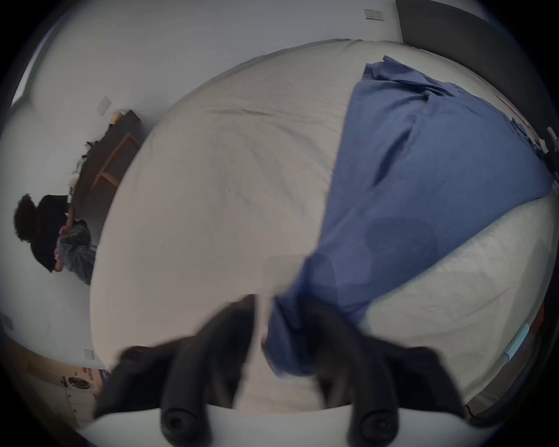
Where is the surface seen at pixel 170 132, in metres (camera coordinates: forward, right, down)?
(0.421, -0.368, -0.309)

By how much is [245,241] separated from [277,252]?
0.108ft

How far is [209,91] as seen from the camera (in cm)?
53.1

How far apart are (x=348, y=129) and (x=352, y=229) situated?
0.423ft

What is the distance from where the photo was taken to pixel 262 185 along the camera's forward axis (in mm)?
169

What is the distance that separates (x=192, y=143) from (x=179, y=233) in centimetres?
21.4

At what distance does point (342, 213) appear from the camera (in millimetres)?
126

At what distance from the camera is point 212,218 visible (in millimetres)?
173

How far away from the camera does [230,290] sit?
131 mm

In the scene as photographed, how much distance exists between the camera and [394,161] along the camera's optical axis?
0.409 ft

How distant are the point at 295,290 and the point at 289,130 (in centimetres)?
19.2

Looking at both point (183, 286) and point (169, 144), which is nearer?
point (183, 286)

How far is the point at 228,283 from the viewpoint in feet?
0.44

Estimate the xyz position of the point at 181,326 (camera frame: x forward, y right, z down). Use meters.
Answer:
(0.130, -0.102, 0.106)

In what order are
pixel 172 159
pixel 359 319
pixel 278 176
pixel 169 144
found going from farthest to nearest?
pixel 169 144
pixel 172 159
pixel 278 176
pixel 359 319

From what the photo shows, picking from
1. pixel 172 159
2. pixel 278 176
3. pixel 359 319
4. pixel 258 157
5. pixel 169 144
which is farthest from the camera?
pixel 169 144

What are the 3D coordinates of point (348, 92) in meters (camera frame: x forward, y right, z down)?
(0.207, 0.117, -0.226)

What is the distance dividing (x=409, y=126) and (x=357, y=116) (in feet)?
0.23

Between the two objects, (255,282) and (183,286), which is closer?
(255,282)

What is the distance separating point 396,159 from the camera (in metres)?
0.12

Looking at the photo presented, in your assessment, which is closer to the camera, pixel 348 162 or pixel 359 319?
pixel 359 319

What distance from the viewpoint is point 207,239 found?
163 mm
